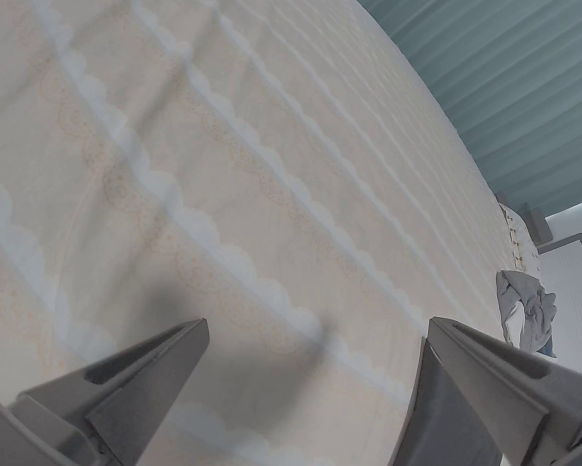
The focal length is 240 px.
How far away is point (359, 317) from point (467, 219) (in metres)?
0.475

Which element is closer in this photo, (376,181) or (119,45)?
(119,45)

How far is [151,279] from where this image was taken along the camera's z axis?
107 mm

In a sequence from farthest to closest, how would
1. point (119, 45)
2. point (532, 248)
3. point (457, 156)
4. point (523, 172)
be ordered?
1. point (523, 172)
2. point (532, 248)
3. point (457, 156)
4. point (119, 45)

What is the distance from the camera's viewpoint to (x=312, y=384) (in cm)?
13.7

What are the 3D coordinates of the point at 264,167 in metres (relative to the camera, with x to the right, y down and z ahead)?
(-0.020, -0.047, 0.169)

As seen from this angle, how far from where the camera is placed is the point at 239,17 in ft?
0.667

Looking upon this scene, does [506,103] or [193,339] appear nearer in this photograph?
[193,339]

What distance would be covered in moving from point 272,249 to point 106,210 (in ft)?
0.312

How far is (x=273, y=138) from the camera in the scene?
0.183 m

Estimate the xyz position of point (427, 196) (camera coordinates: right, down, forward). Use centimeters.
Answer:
(21.5, -5.5, 33.9)

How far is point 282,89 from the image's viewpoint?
0.208m

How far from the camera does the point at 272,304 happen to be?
14.1cm

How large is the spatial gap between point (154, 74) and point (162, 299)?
0.145 m

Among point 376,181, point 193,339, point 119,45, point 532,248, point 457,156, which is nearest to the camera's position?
point 193,339

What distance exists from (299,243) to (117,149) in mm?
125

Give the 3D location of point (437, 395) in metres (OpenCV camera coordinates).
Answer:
(0.136, 0.163, 0.184)

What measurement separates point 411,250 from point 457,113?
1.451 metres

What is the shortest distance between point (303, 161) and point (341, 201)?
49mm

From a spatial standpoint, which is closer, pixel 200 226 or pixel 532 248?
pixel 200 226

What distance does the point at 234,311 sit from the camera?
126mm

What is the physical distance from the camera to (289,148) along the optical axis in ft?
0.621

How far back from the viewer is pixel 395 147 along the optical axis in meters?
0.324
